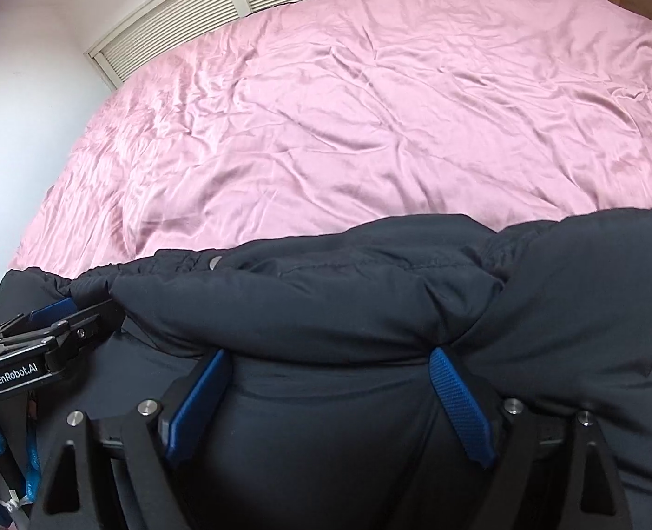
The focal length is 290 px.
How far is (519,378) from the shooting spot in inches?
3.26

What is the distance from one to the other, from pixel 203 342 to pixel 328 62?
1.373 ft

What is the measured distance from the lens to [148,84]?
23.33 inches

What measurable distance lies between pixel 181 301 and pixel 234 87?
42.3 cm

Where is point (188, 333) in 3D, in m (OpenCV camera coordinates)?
(-0.059, 0.029, 0.109)

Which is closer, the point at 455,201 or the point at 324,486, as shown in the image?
the point at 324,486

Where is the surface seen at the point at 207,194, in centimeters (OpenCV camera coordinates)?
(-12.4, -7.4, 27.5)

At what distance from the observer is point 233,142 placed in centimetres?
30.3

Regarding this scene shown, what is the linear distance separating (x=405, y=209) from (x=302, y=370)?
0.160 metres

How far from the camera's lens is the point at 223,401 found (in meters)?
0.097

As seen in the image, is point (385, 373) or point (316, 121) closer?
point (385, 373)

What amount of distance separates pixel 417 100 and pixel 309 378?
1.011ft

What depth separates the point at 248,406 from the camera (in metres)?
0.097

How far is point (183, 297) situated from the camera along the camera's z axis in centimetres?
11.2

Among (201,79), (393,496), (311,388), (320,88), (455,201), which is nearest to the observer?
(393,496)

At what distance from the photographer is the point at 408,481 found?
7.7cm

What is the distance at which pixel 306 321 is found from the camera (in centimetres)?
10.3

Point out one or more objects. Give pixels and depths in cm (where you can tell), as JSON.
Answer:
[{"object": "pink sheet", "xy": [358, 118], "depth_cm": 27.7}, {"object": "jacket", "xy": [358, 294], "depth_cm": 10.5}, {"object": "white wall", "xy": [18, 95]}]
